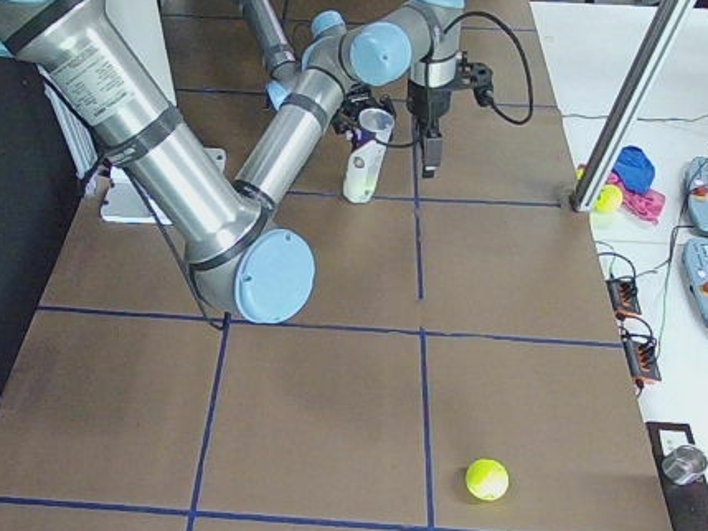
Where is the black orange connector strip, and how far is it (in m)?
(641, 353), 1.287 m
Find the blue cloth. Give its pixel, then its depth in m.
(634, 169), 1.669 m
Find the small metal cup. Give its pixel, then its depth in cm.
(685, 462), 109.4 cm
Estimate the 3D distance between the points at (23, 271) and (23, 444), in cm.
48.2
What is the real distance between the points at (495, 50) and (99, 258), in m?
1.355
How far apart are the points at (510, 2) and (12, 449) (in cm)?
204.0
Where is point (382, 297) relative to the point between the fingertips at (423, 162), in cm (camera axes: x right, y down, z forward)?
-5.4, 23.4, 17.9
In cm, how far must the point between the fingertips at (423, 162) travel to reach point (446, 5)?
30.2
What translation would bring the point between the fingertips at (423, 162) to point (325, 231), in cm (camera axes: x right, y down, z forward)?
-16.9, 7.3, 29.3
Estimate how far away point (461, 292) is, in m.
1.302
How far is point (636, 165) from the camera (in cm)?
168.5
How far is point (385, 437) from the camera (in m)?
1.104
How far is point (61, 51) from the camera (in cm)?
59.1
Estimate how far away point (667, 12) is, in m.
1.065
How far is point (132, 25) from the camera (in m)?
1.098
